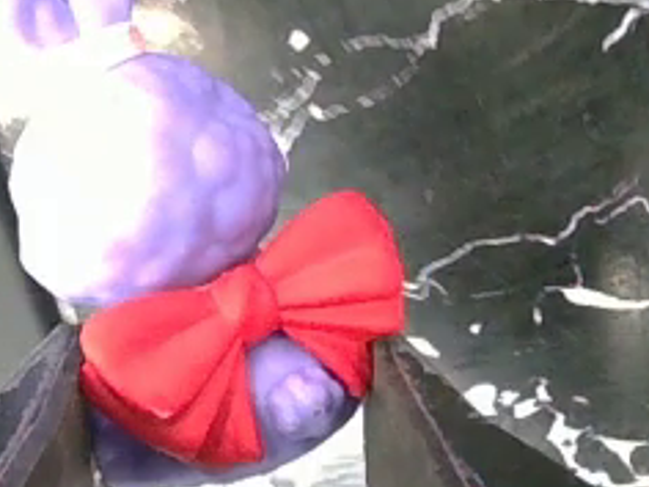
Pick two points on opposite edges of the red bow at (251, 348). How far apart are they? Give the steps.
Physical span ≈ 3.9 cm
Opposite edges: (110, 420), (402, 273)
Apparent span = √((402 − 110)² + (420 − 273)²) = 327 px
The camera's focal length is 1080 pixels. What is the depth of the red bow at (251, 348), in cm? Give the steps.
Distance = focal length × physical span / apparent span = 1080 × 3.9 / 327 = 12.9 cm
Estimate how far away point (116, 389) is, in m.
0.123
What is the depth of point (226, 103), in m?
0.135
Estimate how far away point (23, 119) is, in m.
0.275
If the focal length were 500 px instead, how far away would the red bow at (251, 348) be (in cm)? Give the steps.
Distance = focal length × physical span / apparent span = 500 × 3.9 / 327 = 6.0 cm
